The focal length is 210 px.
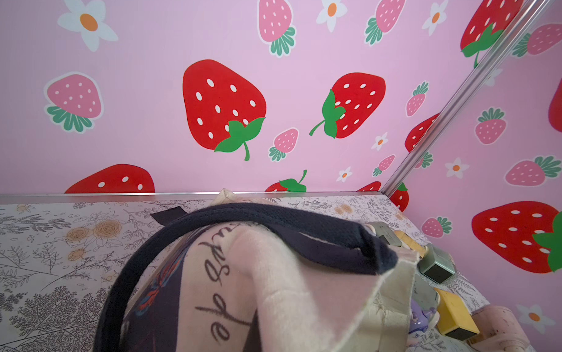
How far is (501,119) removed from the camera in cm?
57.9

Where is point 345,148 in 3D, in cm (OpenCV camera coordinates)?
(19.0, -7.5, 61.4)

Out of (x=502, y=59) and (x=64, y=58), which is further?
(x=502, y=59)

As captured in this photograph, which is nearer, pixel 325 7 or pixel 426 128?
pixel 325 7

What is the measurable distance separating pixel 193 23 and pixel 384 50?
40.0cm

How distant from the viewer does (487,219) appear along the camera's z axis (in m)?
0.60

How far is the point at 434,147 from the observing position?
71.8cm

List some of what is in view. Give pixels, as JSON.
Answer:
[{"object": "navy handle", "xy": [273, 220]}]

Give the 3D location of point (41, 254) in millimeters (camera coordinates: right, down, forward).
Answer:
(-365, 111, 297)

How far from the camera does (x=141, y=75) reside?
334mm

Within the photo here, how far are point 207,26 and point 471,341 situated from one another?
748 mm

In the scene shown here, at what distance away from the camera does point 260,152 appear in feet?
1.66

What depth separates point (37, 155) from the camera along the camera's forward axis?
34.0 cm

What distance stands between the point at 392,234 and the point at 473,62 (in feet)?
1.66

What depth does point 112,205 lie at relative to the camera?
1.312ft

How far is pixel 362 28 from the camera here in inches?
16.85

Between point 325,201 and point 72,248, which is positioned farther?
point 325,201

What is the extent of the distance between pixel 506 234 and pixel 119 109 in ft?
3.08
